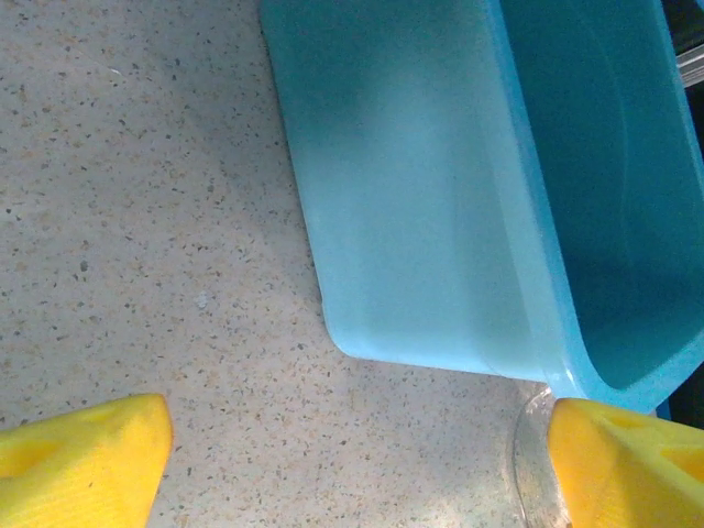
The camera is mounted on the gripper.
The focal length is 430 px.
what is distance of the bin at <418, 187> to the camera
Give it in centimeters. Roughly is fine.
In this image, the depth of the bin at <418, 187> is roughly 20 centimeters.
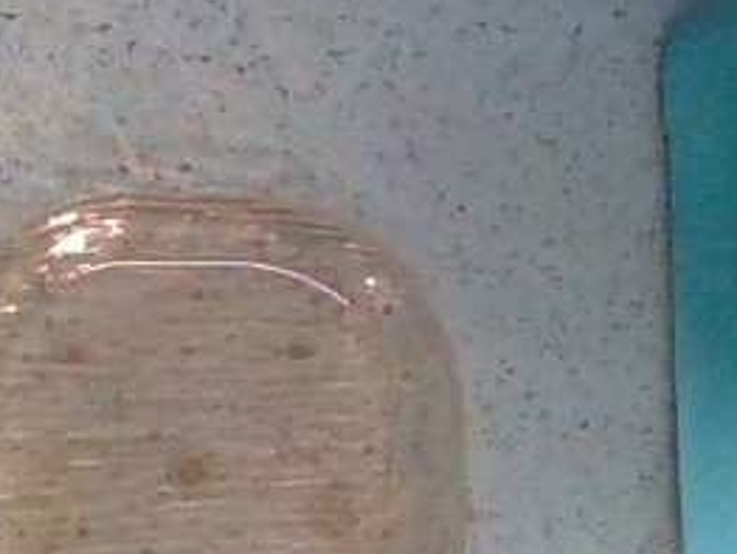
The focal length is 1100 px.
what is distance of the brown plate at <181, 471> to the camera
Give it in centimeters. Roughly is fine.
In this image, the depth of the brown plate at <181, 471> is roughly 29 centimeters.
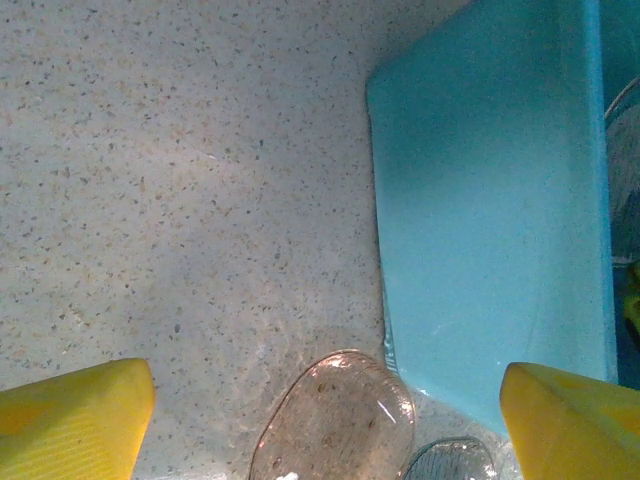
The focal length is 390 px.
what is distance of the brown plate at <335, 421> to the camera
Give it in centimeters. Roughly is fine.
In this image, the depth of the brown plate at <335, 421> is roughly 31 centimeters.
